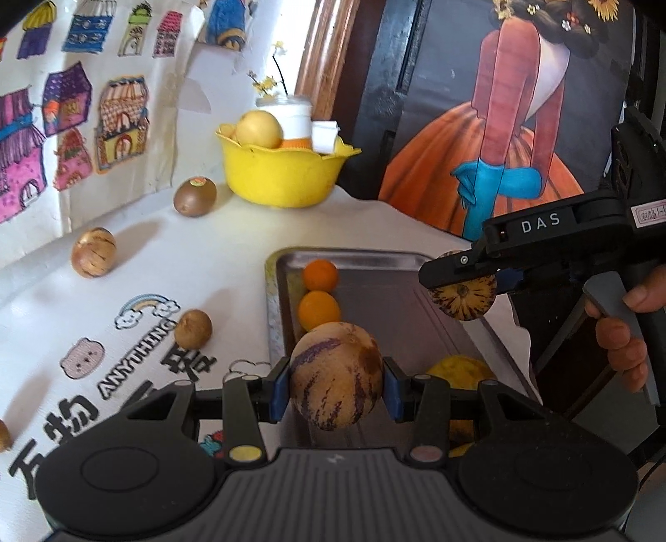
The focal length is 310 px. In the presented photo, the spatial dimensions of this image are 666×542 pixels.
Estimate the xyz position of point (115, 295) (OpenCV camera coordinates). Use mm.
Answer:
(-194, 5, 222)

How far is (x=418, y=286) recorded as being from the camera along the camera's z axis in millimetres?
333

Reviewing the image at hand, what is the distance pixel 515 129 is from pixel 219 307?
0.754 metres

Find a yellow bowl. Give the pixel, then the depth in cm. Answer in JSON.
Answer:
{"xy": [283, 175], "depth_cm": 37.3}

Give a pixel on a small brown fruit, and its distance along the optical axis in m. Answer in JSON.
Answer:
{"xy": [192, 328], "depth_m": 0.194}

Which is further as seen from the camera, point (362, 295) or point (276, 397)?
point (362, 295)

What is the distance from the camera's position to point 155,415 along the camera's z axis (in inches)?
2.96

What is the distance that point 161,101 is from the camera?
27.6 centimetres

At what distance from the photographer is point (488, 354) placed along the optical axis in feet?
0.831

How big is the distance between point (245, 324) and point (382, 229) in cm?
27.9

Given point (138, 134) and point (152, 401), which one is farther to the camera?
point (138, 134)

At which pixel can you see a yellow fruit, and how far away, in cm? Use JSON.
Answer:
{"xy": [460, 371], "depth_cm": 17.4}

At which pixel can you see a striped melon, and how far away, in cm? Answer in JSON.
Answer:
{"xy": [93, 252], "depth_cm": 21.1}

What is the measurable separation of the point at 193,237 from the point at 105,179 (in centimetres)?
12.7

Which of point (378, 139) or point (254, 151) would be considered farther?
point (378, 139)

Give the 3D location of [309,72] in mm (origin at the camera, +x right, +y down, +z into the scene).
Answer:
(-47, -377, 439)

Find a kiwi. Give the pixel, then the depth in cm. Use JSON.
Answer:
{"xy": [195, 196], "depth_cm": 34.2}

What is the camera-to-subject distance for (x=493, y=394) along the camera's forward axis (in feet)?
0.272

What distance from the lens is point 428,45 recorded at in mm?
525

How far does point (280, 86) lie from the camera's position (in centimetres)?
41.4

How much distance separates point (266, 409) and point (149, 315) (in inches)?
6.95

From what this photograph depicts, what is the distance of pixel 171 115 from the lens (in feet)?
1.010

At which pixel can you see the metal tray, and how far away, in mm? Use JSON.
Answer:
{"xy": [375, 261], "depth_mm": 343}
